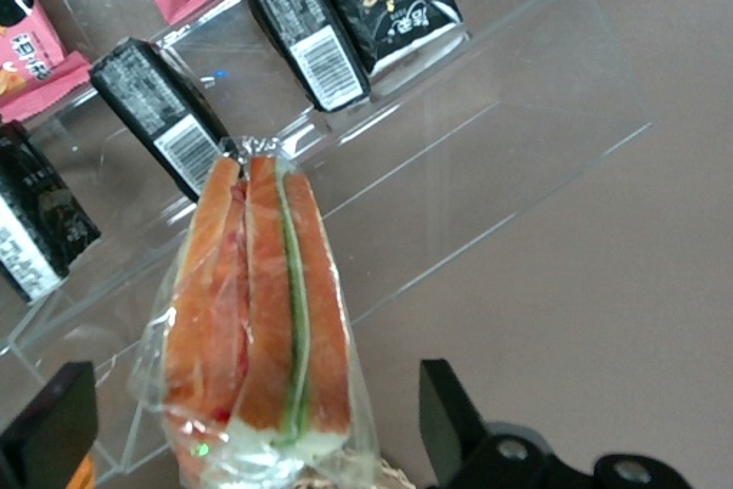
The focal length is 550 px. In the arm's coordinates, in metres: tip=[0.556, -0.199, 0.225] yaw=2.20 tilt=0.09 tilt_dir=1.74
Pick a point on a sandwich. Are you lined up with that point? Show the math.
Sandwich: at (256, 320)
Where the gripper would land: (262, 365)
Offset right in the image ≈ -0.002 m
Offset up in the image ≈ 0.013 m
Image right, in the arm's axes = (cos(yaw), sin(yaw)) = (cos(2.20), sin(2.20)) = (-0.589, 0.808)
Image up, in the arm's axes = (-sin(yaw), cos(yaw)) = (-0.808, -0.589)
Move = offset right × image right + offset up × image up = -0.002 × (-0.589, 0.808) + 0.013 × (-0.808, -0.589) = (-0.009, -0.009) m
Target = tip + move = (0.556, -0.199) + (-0.009, -0.009) = (0.547, -0.208) m
Distance to move = √((-0.009)² + (-0.009)²) = 0.013 m
Lined up (within 0.02 m)? 0.013 < 0.02, so yes
